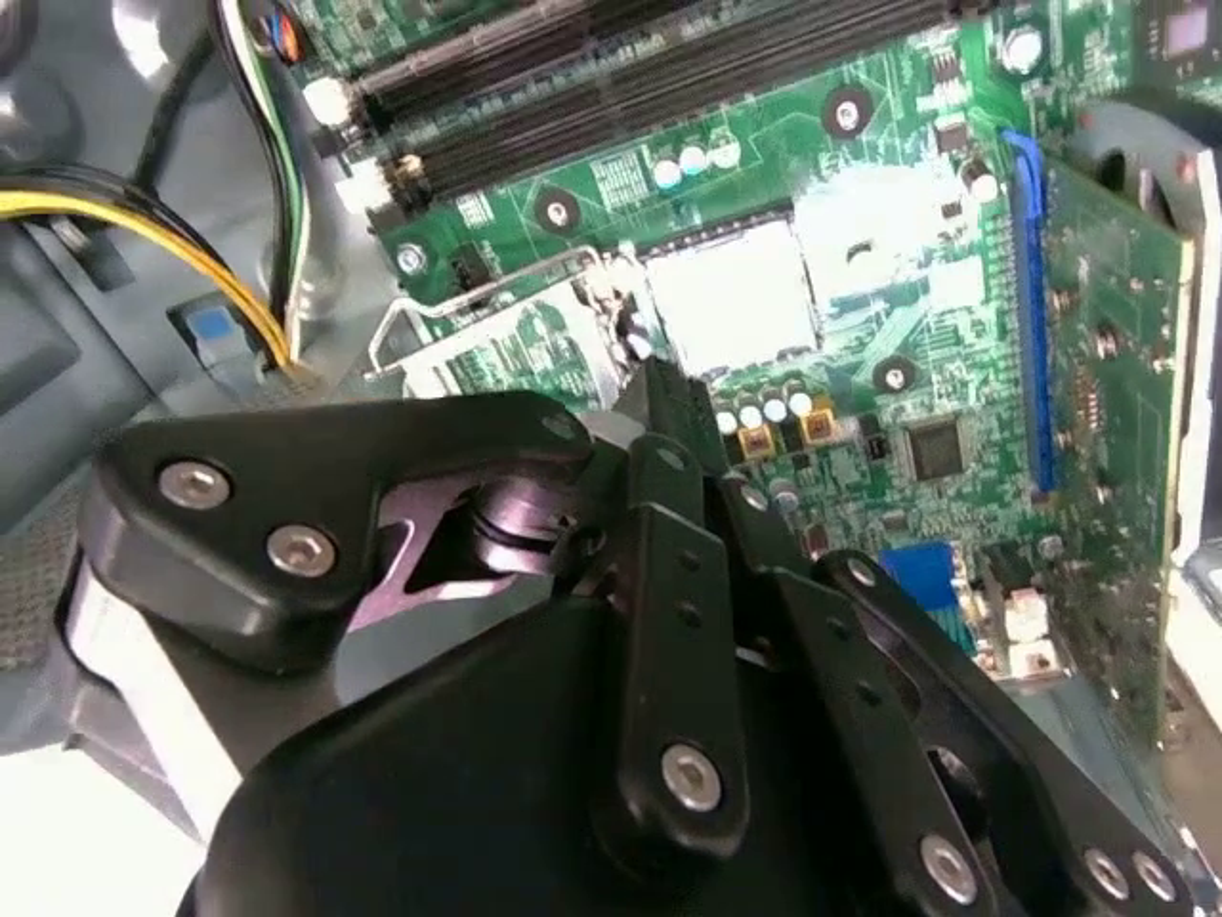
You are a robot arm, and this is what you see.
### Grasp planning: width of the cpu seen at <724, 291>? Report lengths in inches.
1.5 inches

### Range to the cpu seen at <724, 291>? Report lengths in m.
0.202 metres

